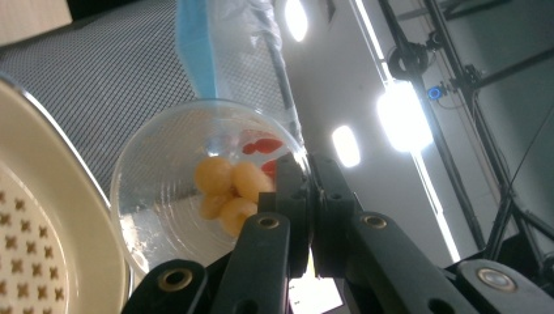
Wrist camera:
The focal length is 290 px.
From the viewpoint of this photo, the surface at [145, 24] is 23.9 centimeters away.
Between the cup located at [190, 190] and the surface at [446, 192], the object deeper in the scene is the surface at [446, 192].
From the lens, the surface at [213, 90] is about 20.0 centimeters away.
